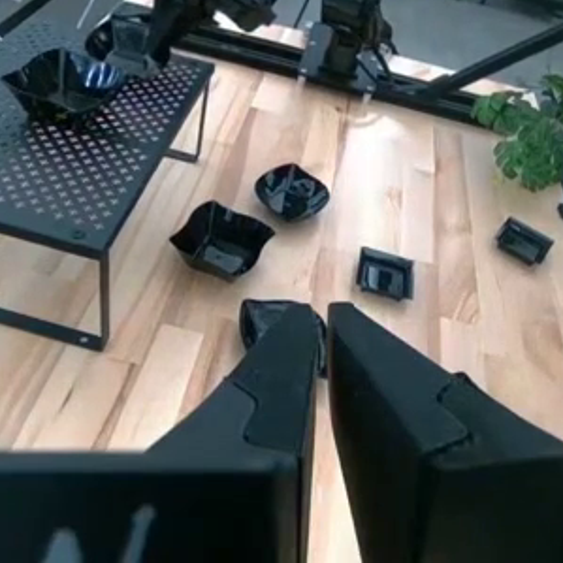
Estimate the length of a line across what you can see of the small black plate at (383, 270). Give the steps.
Real size ≈ 6.1 cm
Edge pixels: (358, 267), (413, 282)
Size in the image = √((413 - 358)² + (282 - 267)²) = 57 px
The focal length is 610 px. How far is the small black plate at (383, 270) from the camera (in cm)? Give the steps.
Depth = focal length × real size / size in the image = 610 × 6.1 / 57 = 65.3 cm
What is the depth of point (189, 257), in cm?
61.3
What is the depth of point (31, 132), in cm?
52.5
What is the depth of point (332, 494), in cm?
47.9
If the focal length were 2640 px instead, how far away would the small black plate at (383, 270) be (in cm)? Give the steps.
Depth = focal length × real size / size in the image = 2640 × 6.1 / 57 = 282.5 cm
